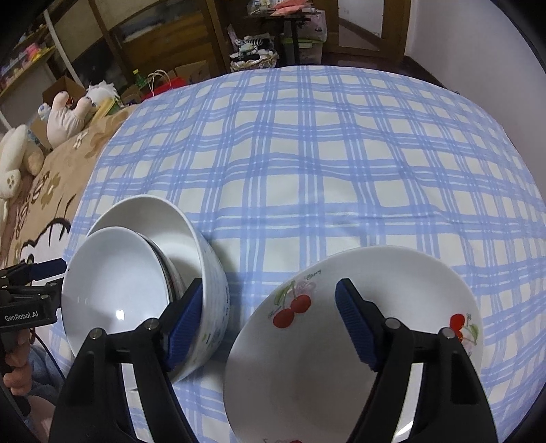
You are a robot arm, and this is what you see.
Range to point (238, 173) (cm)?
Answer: 20.3
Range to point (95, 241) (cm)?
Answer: 11.6
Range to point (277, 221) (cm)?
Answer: 17.5
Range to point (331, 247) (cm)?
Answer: 16.1
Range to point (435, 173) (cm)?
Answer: 17.2
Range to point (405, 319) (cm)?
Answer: 11.9
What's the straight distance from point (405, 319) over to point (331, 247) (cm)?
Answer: 8.2
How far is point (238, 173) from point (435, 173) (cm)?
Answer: 21.3
